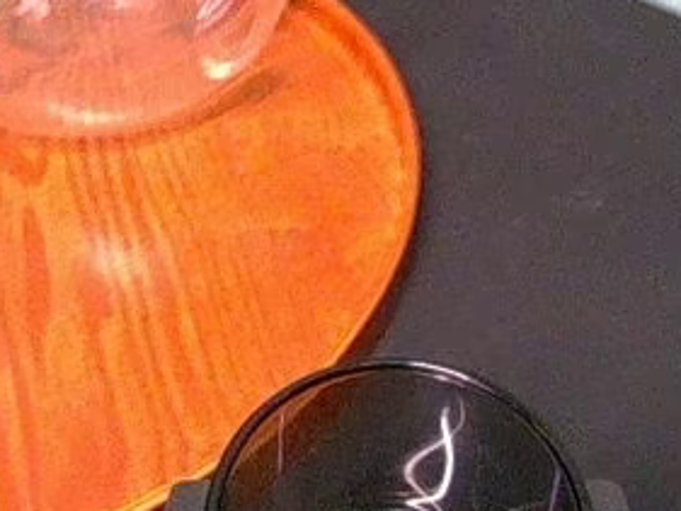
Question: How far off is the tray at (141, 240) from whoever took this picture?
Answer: 319 millimeters

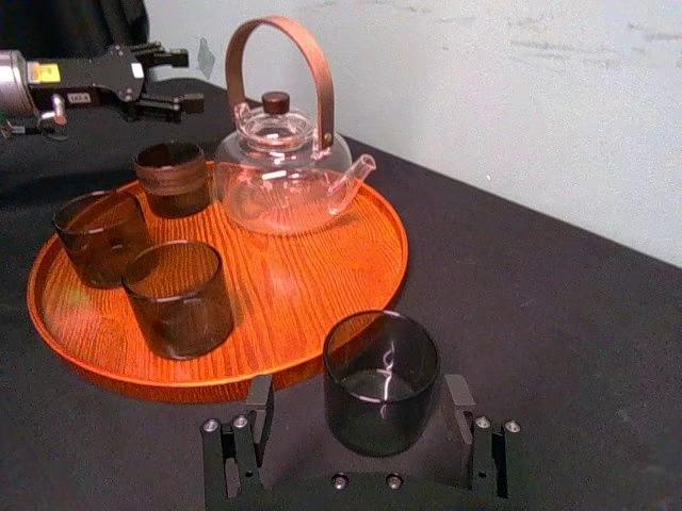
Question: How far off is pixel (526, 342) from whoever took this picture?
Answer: 315 millimeters

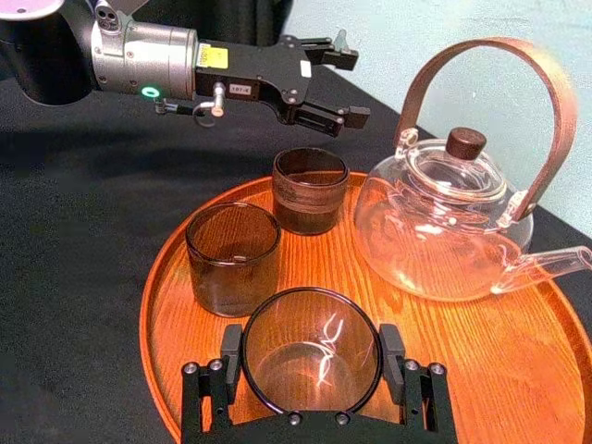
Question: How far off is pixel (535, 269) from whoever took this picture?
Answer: 254 millimeters

